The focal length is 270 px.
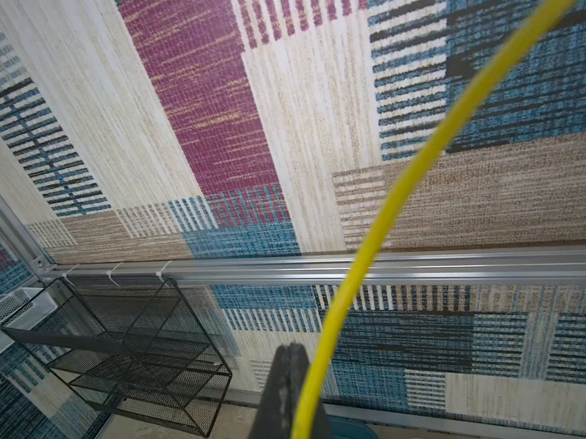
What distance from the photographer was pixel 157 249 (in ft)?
1.715

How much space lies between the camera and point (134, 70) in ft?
1.122

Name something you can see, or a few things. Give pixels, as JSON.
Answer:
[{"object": "cable", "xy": [399, 192]}]

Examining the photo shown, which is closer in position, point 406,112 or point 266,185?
point 406,112

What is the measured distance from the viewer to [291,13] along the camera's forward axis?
27.2 cm

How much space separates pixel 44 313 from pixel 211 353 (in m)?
0.356

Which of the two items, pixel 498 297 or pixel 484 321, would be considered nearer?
pixel 498 297

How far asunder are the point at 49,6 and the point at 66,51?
47mm

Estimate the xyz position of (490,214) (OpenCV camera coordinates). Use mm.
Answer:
(248, -6, 337)

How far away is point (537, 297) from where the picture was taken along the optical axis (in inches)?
15.14

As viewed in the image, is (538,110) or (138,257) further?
(138,257)

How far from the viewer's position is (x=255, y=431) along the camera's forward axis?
0.062 metres

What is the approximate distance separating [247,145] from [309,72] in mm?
120

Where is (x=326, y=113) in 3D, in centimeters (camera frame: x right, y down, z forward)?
(4.0, -12.0, 31.7)

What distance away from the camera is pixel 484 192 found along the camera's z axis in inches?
12.82

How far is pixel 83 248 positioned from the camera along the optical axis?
0.576 metres

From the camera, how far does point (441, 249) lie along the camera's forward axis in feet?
1.250

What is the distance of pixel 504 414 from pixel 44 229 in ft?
3.254
